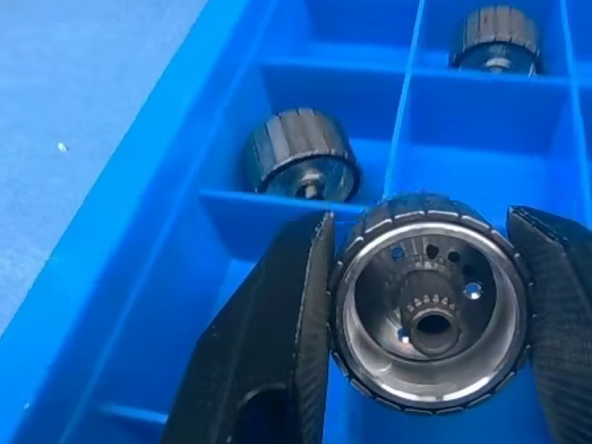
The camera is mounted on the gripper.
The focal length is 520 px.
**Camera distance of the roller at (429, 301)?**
about 87 millimeters

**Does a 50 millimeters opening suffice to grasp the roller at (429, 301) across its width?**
yes

